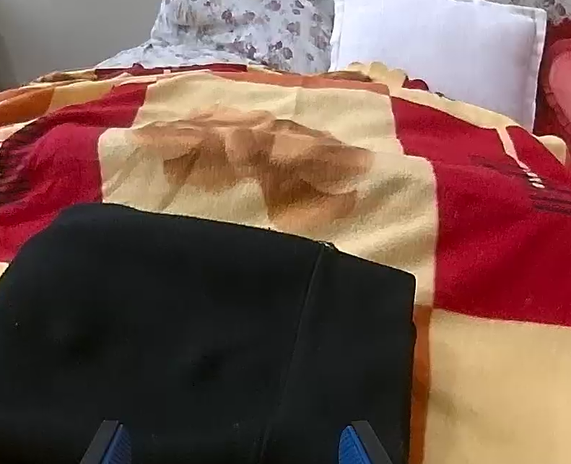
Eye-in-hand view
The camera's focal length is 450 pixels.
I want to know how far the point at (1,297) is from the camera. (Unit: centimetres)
18.6cm.
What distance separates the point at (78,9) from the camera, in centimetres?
126.8cm.
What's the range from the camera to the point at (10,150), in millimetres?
360mm.
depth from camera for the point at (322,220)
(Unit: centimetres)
28.4cm.
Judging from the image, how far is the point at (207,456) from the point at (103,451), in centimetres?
6.8cm.
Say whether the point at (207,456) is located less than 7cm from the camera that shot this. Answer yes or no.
No.
